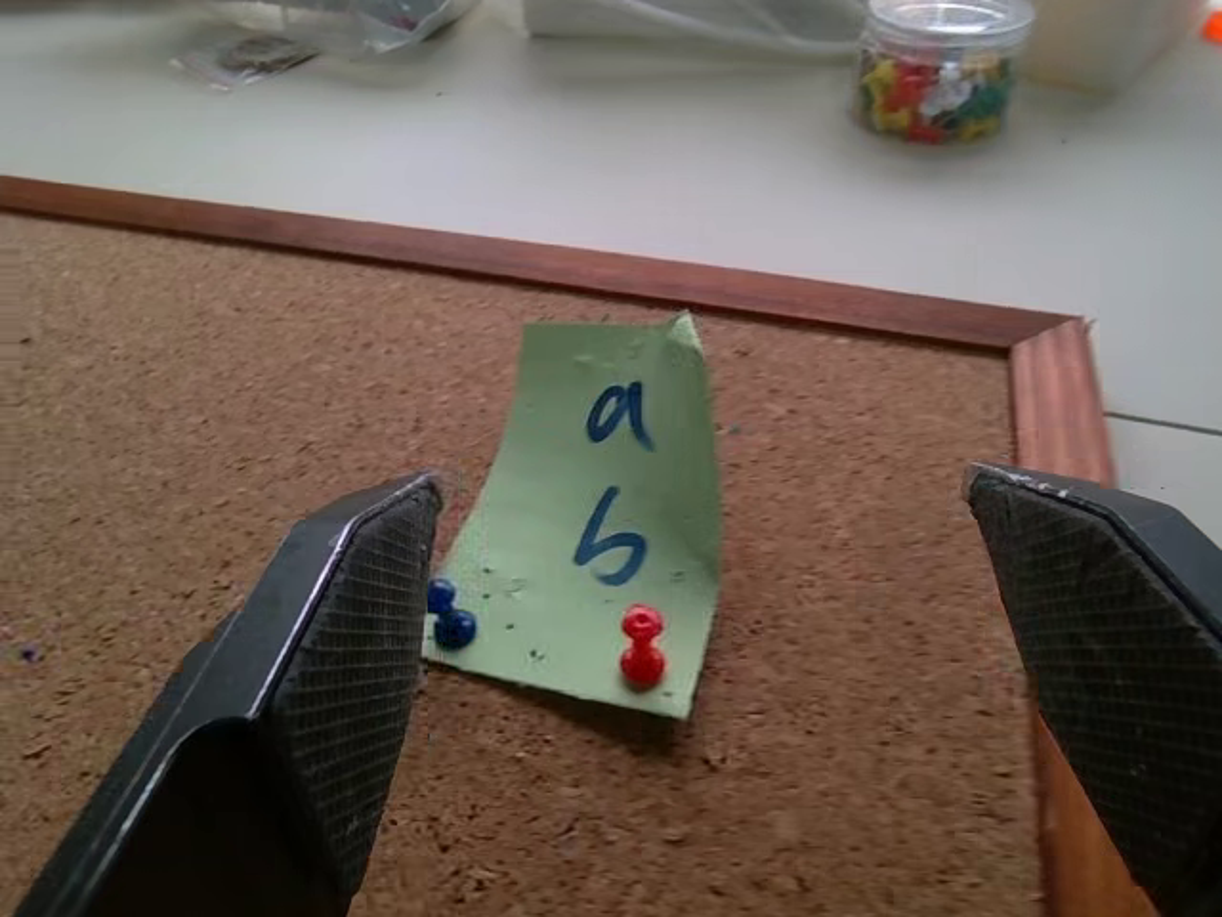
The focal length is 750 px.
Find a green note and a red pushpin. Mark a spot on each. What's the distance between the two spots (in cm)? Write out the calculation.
Green note: at (596, 516), depth ≈ 14.6 cm
Red pushpin: at (642, 663), depth ≈ 11.8 cm
Gap in the image plane ≈ 2.2 cm
Depth gap = 14.6 - 11.8 = 2.8 cm
Total distance = sqrt(gap in the image plane^2 + depth gap^2) = sqrt(2.2^2 + 2.8^2) = 3.6 cm
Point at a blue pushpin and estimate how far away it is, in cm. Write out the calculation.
Pixel: (455, 625)
Opposite edges: (444, 579), (459, 648)
Size in the image = sqrt((459 - 444)^2 + (648 - 579)^2) = 71 px
Physical size ≈ 1.2 cm
Depth = focal length * physical size / size in the image = 750 * 1.2 / 71 = 12.7 cm
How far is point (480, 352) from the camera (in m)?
0.19
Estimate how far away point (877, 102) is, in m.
0.29
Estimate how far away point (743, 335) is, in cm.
18.8
